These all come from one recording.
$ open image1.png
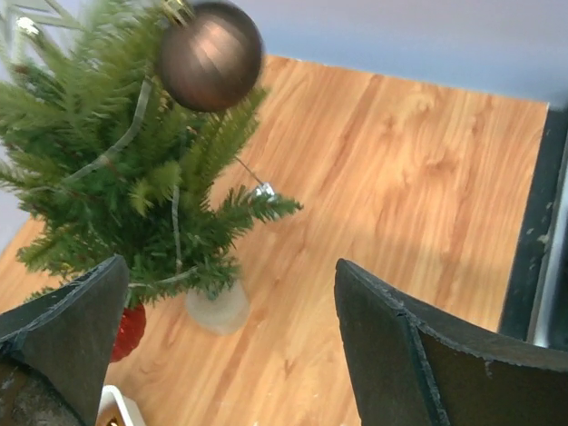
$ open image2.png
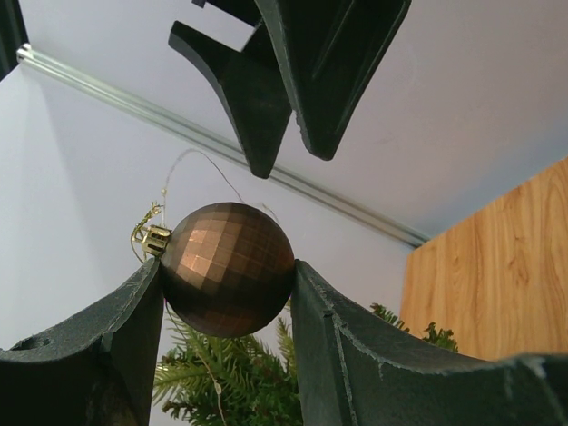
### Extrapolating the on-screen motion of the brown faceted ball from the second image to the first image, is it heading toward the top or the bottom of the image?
the top

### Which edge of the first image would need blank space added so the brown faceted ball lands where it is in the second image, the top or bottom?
top

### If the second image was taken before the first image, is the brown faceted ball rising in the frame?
yes

